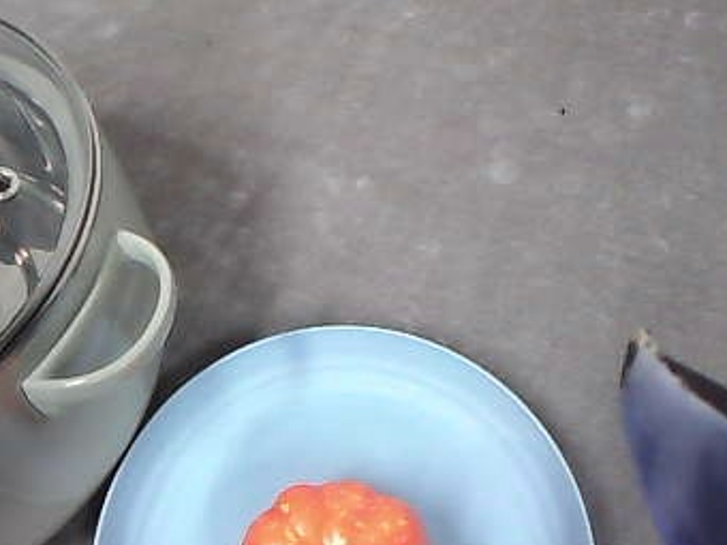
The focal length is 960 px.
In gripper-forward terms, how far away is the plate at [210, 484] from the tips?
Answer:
23.5 centimetres.
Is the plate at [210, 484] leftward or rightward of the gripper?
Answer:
Left.
